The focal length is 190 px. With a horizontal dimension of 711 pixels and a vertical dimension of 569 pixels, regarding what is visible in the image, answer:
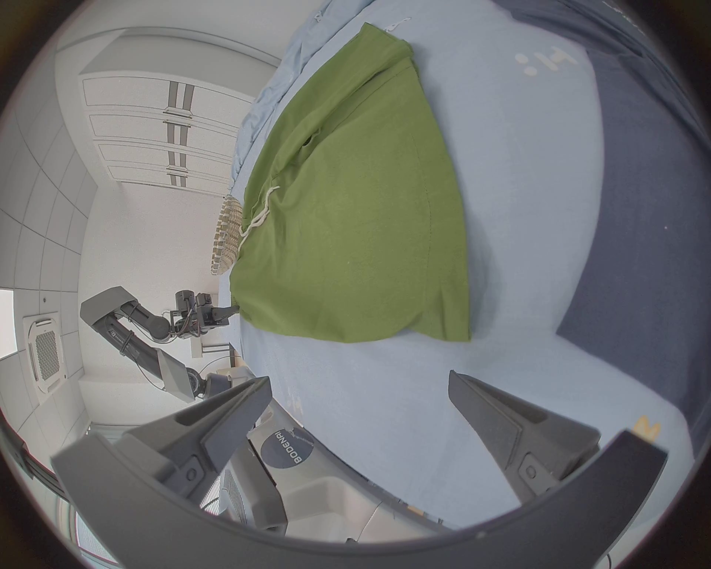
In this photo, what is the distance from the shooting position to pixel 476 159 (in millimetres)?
93

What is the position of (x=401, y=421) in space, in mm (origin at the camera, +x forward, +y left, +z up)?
(122, -34, -102)

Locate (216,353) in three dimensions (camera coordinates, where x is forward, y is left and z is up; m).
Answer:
(2.809, 2.423, -1.204)

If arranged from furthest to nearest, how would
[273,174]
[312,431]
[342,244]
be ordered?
[273,174] > [312,431] > [342,244]

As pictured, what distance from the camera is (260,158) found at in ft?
1.084

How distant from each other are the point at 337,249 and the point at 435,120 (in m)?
0.133

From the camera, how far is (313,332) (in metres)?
0.176

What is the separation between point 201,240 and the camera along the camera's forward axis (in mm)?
2670

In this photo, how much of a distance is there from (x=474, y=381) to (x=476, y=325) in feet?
0.108

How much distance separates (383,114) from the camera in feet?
0.426

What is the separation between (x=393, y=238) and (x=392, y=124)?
0.098 meters

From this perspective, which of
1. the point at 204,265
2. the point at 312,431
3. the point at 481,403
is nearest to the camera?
the point at 481,403

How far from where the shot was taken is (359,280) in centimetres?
15.2

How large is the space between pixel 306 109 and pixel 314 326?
35.7cm

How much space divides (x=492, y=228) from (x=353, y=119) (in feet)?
0.541

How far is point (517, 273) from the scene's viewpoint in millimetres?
79

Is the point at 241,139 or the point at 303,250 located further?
the point at 241,139

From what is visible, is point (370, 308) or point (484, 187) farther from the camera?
point (370, 308)

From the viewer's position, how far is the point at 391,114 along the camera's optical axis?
4.90 inches

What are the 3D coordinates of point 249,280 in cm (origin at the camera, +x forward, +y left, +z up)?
(31.3, 18.7, 0.9)

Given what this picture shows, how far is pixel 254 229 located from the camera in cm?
36.9

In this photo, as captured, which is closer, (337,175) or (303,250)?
(337,175)

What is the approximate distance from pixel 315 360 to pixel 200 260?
3.636 metres
